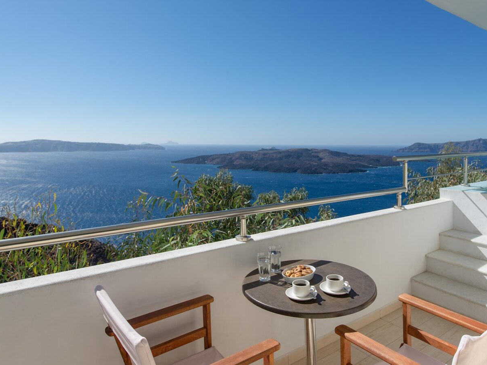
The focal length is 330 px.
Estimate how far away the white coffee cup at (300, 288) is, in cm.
147.7
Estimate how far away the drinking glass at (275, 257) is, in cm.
180.4
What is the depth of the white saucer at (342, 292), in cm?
153.4
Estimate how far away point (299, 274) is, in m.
1.67
